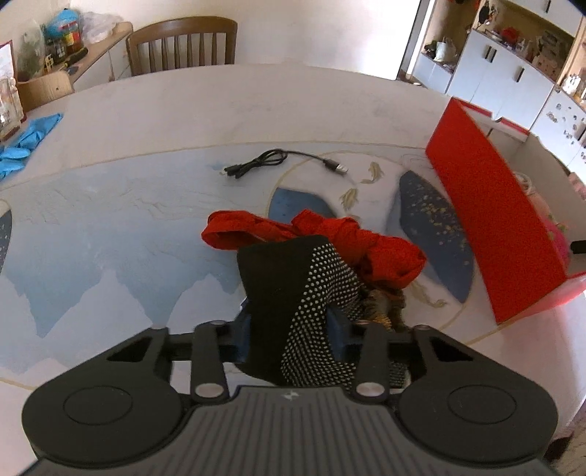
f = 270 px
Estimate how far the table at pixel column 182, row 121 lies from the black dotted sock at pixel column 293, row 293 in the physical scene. 13.5 inches.
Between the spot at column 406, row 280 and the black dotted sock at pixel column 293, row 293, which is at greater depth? The spot at column 406, row 280.
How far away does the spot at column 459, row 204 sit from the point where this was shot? 11.7 inches.
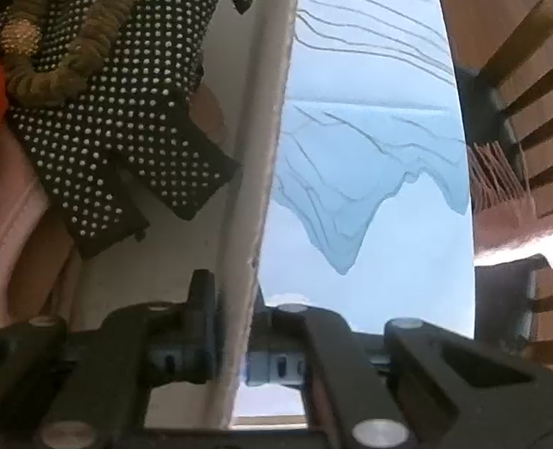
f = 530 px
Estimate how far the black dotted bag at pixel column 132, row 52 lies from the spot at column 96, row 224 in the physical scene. 2.1 inches.
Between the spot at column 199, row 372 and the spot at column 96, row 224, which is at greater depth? The spot at column 96, row 224.
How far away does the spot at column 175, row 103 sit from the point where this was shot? 5.9 inches.
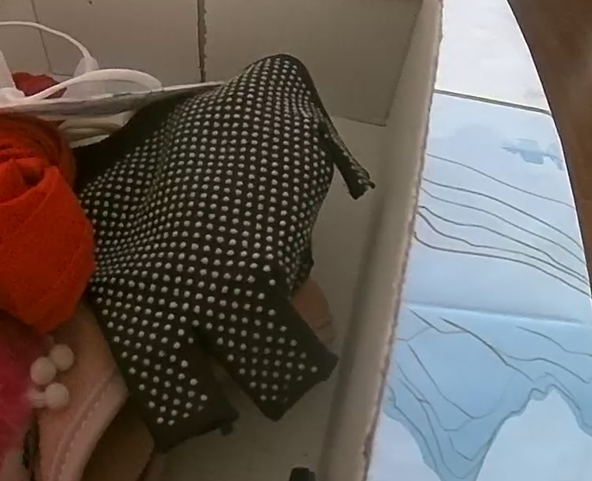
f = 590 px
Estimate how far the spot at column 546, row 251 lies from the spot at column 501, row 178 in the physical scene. 2.2 inches.
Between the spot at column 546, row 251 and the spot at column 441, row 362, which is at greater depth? The spot at column 546, row 251.
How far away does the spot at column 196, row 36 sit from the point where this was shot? 11.6 inches.
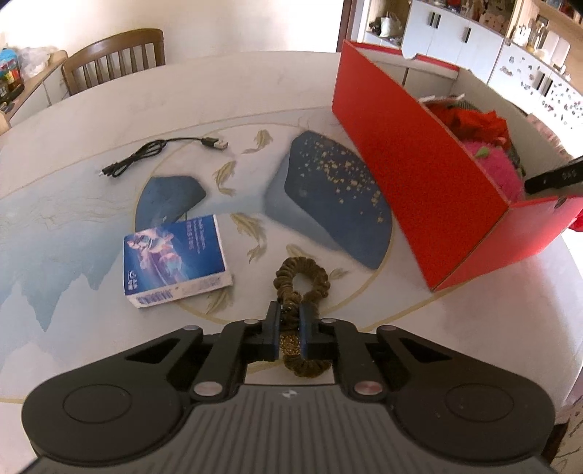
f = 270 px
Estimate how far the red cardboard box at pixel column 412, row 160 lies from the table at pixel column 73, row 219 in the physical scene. 12.7 inches.
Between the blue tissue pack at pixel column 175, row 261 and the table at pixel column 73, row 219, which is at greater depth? The table.
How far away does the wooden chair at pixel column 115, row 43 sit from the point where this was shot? 27.1 inches.
